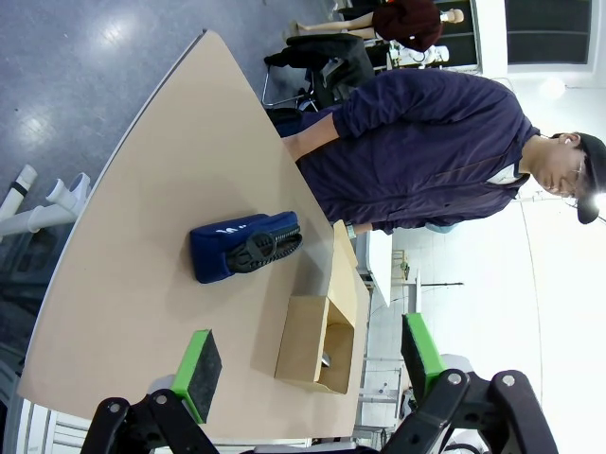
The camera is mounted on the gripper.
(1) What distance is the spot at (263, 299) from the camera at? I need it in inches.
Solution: 24.8 inches
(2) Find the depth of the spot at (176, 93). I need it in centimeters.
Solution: 43.0 centimeters
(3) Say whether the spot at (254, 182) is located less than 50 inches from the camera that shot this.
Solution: Yes
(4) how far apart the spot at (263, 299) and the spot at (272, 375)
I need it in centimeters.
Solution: 15.9 centimeters
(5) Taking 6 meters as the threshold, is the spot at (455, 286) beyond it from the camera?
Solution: No
